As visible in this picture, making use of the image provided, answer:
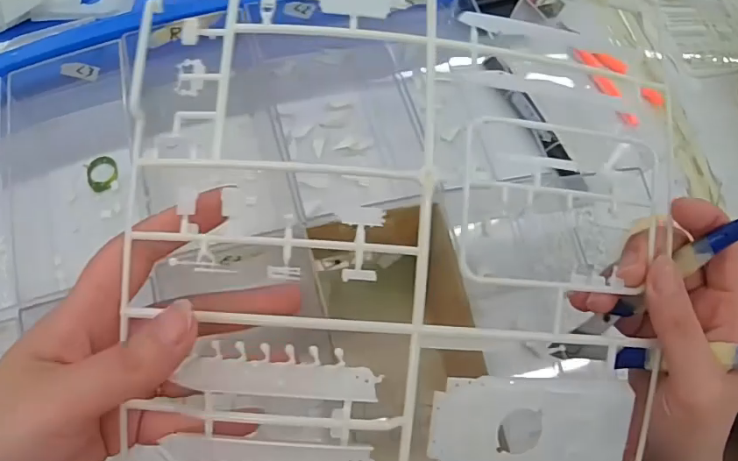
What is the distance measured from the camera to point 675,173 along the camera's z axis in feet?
1.594

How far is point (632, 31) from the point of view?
0.542 meters

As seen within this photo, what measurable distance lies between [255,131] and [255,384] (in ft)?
0.846

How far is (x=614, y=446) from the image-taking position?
212 millimetres

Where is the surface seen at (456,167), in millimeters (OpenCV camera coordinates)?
(70, -51, 429)

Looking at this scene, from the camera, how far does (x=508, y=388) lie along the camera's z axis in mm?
208

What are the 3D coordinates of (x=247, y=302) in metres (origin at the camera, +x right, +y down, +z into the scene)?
(-0.051, 0.030, 0.224)

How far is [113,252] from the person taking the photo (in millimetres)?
196

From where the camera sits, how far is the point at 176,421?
212 millimetres

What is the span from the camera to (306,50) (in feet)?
1.438

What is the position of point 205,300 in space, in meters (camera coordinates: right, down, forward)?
(-0.068, 0.028, 0.216)

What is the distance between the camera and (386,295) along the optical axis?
37.3 centimetres

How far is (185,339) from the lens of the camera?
172mm

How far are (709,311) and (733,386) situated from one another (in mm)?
37
